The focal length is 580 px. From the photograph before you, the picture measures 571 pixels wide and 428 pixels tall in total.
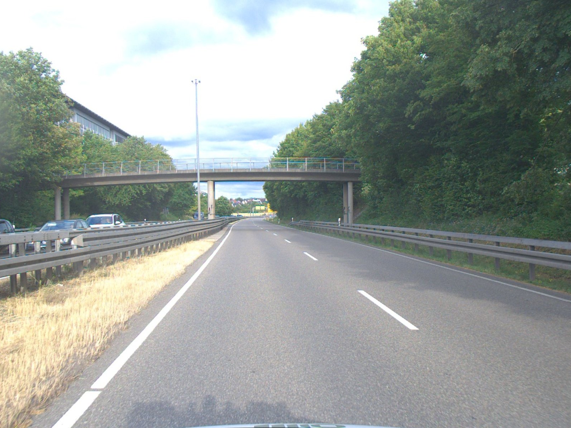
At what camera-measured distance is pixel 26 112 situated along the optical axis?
1783 inches

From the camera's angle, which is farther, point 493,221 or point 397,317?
point 493,221

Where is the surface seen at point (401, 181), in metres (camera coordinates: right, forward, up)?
(9.30, 46.52, 2.49)

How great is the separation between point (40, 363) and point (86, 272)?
426 inches

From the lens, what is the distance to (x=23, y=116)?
157 feet

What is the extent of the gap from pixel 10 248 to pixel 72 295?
2253mm

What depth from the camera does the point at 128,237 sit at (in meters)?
18.3

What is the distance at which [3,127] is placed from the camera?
4044cm

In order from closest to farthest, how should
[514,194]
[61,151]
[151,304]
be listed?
[151,304] → [514,194] → [61,151]

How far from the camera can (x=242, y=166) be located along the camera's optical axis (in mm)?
62272

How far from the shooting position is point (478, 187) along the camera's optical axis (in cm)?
2839

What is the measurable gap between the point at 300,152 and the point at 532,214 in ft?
176

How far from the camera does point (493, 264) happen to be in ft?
58.8

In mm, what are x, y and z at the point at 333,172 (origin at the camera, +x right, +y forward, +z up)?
(4629, 56054, 3841)

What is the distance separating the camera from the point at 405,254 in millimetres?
22173

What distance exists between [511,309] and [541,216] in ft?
48.8

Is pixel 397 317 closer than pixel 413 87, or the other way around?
pixel 397 317

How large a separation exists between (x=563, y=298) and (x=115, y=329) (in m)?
8.01

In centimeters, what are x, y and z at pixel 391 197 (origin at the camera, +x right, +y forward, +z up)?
(827, 4514, 125)

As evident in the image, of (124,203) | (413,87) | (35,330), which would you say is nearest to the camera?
(35,330)

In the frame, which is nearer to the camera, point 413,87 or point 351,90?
point 413,87

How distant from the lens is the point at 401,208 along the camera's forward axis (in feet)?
136

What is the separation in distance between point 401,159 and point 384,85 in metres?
8.19
